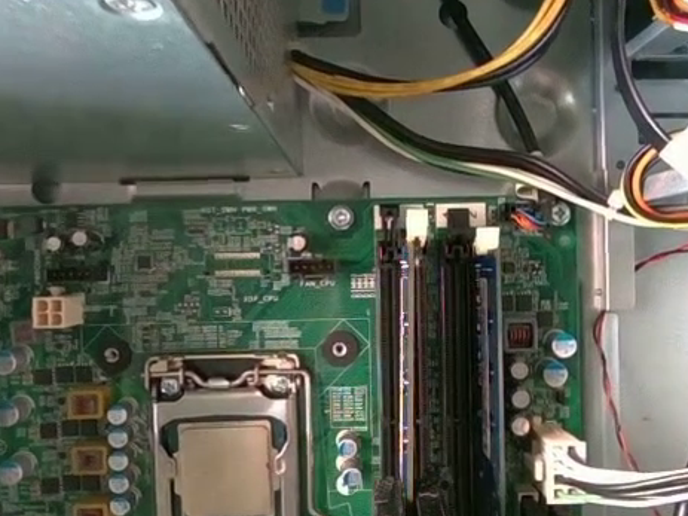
- Which object lies further away from the lens, the power supply box seen at (64, 58) or the bare processor socket seen at (225, 464)?
- the bare processor socket
- Estimate the distance between the camera and pixel (424, 351).
- 0.187 metres
- What is the distance between the camera and pixel (125, 280)?
- 0.198 metres
- So how far away from us is pixel (406, 216) in this picture?
- 0.186 metres
- What's the camera's distance to pixel (205, 378)?
- 0.194 metres
- Judging from the image, how far is the bare processor socket seen at (225, 464) from the power supply box seen at (64, 58)?
- 0.142 metres
- Please tell me the depth of pixel (443, 159) as seen from the camera.
- 0.191 metres
- Along the viewing direction, how far away is pixel (308, 240)?
- 0.191 metres
